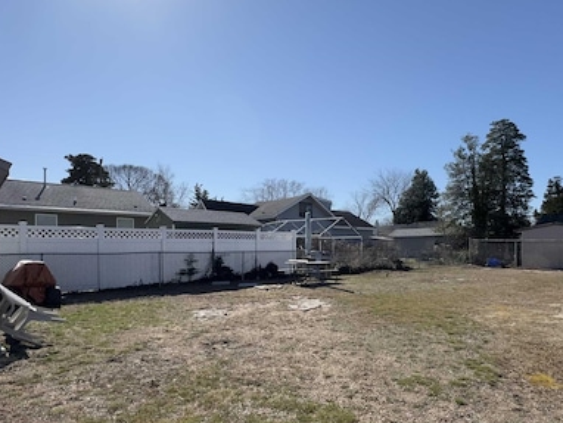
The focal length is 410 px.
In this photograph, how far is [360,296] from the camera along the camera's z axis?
36.6 feet

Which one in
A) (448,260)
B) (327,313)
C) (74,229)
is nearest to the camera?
(327,313)

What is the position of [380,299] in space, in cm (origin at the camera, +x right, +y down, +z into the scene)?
(262, 235, 1044)

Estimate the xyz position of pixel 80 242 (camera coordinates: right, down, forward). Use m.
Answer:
(-5.69, 0.97, 12.29)

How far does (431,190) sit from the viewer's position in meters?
45.9

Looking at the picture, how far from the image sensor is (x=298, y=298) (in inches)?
429

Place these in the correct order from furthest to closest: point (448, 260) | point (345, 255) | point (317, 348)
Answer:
1. point (448, 260)
2. point (345, 255)
3. point (317, 348)

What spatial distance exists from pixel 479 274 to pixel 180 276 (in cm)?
1371

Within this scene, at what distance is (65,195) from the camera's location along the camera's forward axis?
21.8 metres

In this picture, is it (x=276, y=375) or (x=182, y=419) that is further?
(x=276, y=375)

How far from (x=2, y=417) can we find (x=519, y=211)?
111ft

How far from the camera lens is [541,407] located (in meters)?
3.47

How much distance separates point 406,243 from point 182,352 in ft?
115

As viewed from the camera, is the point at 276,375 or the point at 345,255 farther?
the point at 345,255

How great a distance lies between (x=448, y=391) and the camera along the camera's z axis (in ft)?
12.8

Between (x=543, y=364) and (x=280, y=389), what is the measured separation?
3294mm

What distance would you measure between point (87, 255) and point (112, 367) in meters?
8.20

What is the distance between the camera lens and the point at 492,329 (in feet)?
22.1

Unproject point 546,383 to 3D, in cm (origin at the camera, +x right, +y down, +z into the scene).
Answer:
(284, 186, 408)

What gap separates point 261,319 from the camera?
26.3 feet

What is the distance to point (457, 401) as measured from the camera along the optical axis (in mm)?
3641

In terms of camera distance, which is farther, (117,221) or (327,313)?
(117,221)

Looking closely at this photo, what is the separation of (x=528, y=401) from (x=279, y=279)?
12938 millimetres
